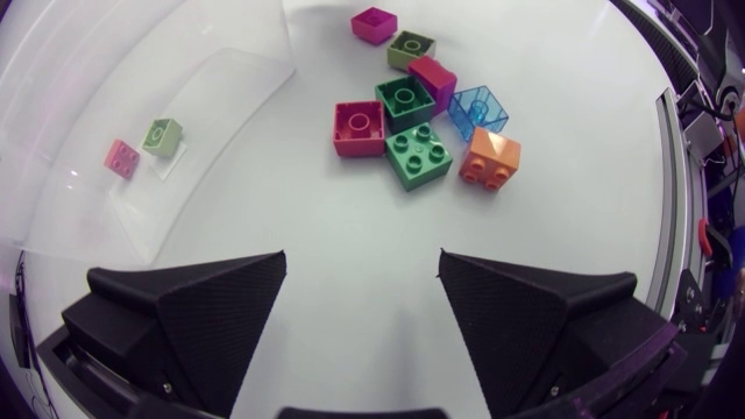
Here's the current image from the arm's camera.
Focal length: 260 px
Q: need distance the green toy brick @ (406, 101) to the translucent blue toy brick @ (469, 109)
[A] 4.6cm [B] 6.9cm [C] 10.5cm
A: [A] 4.6cm
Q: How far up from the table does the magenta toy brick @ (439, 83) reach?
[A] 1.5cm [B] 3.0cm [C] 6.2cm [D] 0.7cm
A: [B] 3.0cm
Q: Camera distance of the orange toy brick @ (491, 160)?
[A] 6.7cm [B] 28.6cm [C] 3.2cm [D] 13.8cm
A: [D] 13.8cm
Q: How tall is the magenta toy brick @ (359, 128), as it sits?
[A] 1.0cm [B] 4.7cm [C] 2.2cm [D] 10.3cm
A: [C] 2.2cm
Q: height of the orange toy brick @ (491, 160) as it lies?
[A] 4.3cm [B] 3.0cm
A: [B] 3.0cm
